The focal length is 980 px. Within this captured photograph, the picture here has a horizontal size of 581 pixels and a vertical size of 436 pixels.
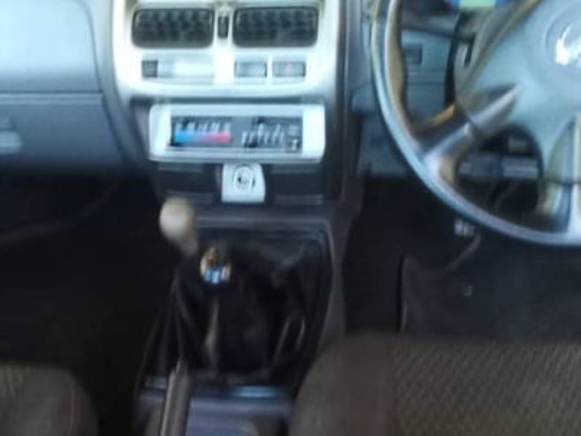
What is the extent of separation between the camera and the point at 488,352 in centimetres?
125

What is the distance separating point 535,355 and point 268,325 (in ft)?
1.23

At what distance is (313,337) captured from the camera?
1.44m

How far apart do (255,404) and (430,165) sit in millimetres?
439

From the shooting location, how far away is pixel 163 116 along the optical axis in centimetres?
135

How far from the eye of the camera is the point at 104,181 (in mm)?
2073

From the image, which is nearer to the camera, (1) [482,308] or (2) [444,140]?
(2) [444,140]

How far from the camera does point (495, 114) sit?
1118 millimetres

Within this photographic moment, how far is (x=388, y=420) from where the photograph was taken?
1152 millimetres

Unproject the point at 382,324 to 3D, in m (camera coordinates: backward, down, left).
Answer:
(-1.78, 0.19, -0.17)

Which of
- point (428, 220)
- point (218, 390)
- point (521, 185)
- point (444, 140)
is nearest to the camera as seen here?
point (444, 140)

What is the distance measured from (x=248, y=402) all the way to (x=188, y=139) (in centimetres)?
37

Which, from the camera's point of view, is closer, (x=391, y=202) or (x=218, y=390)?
(x=218, y=390)

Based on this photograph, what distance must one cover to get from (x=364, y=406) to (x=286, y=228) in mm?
459

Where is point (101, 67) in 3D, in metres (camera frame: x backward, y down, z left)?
(-1.36, -0.21, 0.27)

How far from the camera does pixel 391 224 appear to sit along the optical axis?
1925 mm

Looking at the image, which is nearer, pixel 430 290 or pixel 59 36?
pixel 59 36

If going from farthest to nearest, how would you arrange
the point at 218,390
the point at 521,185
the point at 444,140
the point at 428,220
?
1. the point at 428,220
2. the point at 521,185
3. the point at 218,390
4. the point at 444,140

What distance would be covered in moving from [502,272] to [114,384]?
0.74 meters

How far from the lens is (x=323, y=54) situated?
1267 mm

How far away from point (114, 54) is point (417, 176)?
47 centimetres

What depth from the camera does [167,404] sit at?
42.2 inches

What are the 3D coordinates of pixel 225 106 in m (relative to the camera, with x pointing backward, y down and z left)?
(-1.32, -0.15, 0.09)
